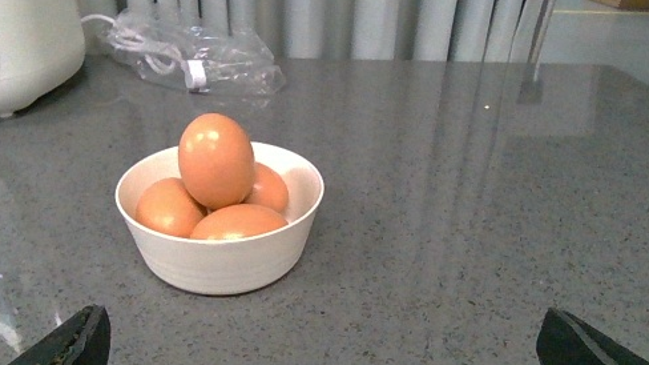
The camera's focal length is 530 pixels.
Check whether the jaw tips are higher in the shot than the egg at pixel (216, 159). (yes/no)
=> No.
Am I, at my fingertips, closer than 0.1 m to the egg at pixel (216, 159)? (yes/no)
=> No.
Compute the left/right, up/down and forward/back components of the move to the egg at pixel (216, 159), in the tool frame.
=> Left by 0.038 m, then down by 0.050 m, then forward by 0.179 m.
